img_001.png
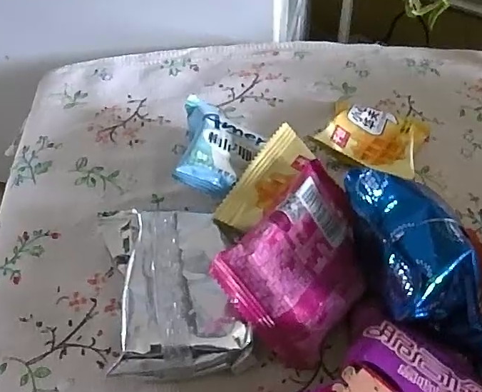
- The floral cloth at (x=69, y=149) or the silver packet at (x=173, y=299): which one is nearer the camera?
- the silver packet
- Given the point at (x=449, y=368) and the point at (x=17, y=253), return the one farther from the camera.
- the point at (x=17, y=253)
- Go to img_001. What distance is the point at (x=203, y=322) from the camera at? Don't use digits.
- twenty-two centimetres
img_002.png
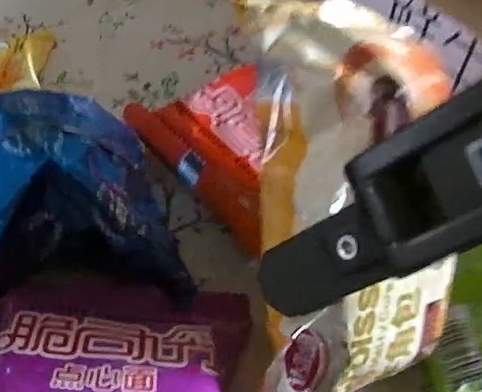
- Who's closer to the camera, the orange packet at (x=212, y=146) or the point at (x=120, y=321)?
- the point at (x=120, y=321)
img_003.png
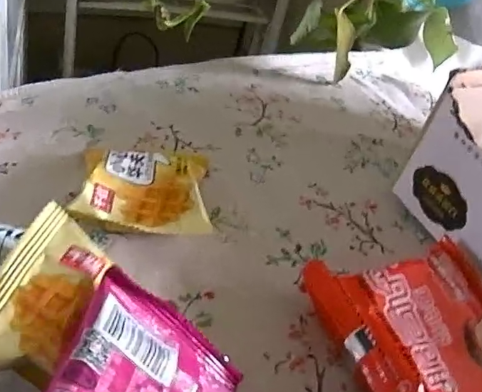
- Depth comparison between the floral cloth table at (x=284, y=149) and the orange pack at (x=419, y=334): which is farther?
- the floral cloth table
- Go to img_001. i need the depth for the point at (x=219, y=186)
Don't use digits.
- twenty-seven centimetres
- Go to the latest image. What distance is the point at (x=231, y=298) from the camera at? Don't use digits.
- twenty-four centimetres
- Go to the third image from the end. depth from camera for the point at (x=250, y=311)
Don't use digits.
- twenty-two centimetres
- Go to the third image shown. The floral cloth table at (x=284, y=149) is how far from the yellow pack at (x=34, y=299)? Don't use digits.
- twenty-one centimetres
